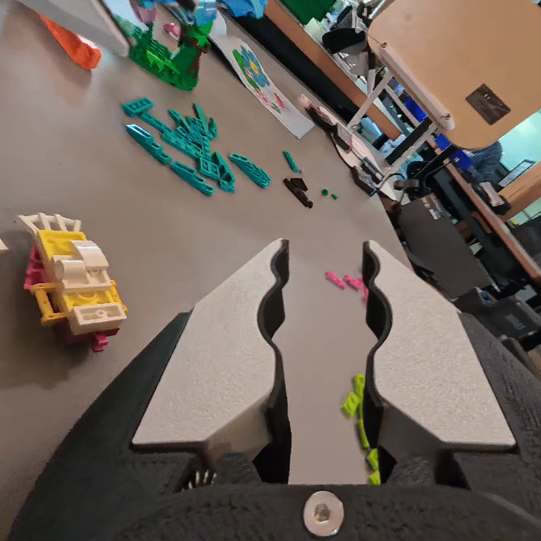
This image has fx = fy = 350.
checking depth order, point column 309, row 499 or point column 324, row 437 nearer the camera?
point column 309, row 499
Could you estimate how far point column 178, row 419 is from the camera in centimetres? Just the number.
7.1
Let me know the depth of point column 172, row 343. I need it in centimetres. Just the number.
9.0
